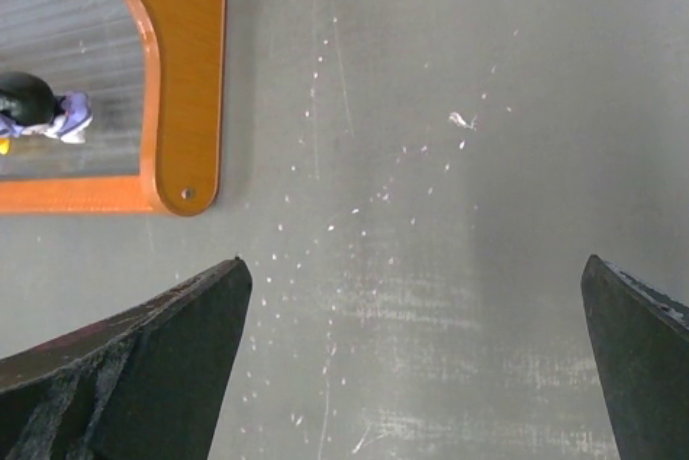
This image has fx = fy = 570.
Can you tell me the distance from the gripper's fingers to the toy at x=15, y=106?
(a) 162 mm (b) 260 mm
(b) 260 mm
